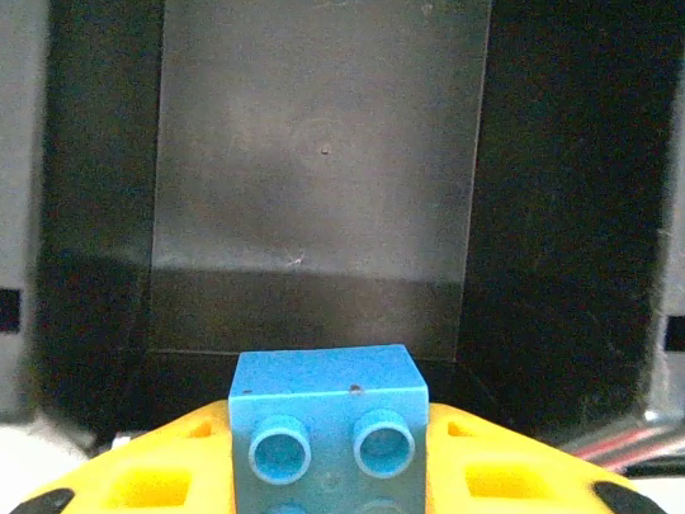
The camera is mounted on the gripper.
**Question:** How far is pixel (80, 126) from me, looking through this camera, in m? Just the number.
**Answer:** 0.085

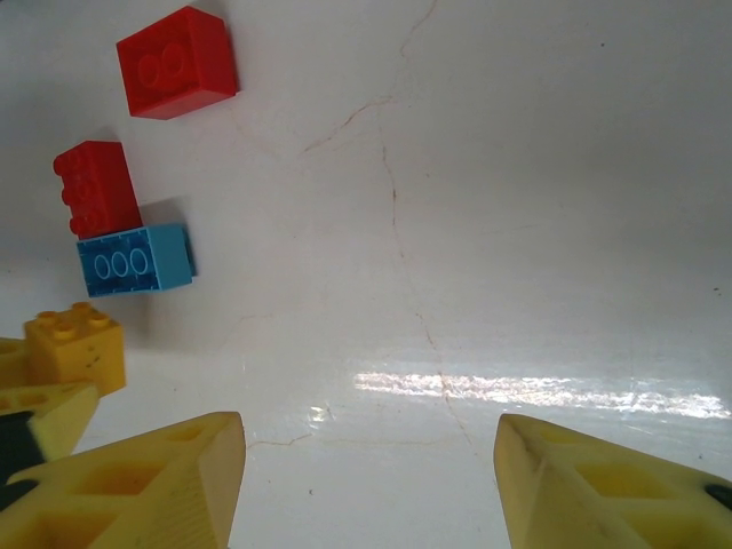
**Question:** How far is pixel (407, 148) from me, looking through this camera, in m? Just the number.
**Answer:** 0.164

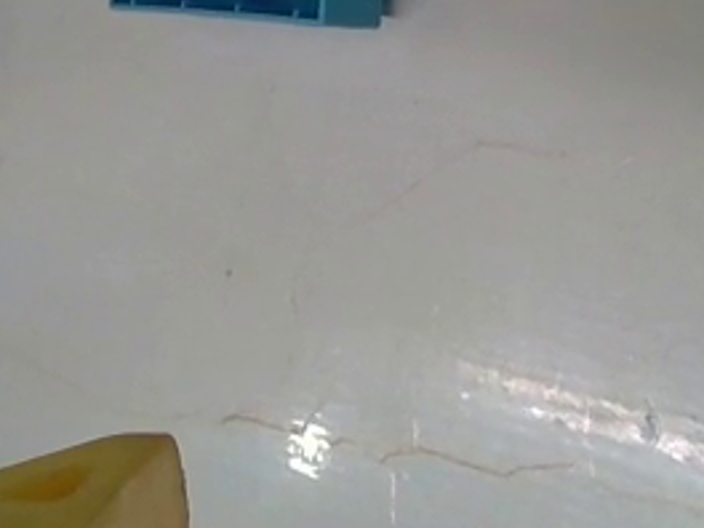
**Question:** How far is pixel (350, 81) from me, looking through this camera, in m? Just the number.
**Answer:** 0.228

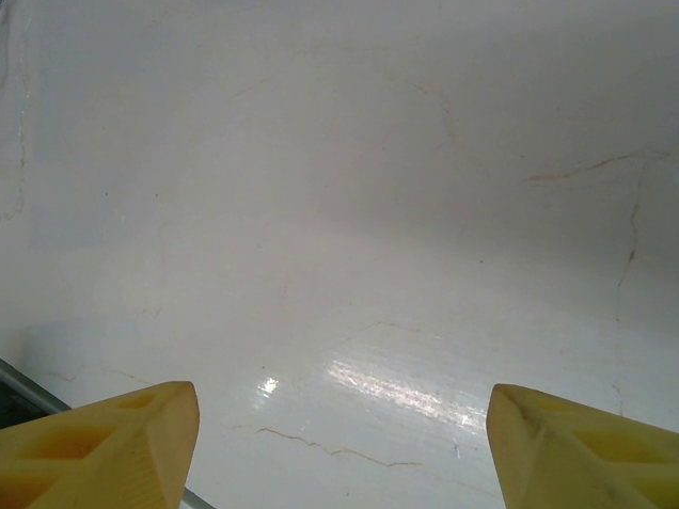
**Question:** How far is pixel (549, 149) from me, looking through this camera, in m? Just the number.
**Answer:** 0.159

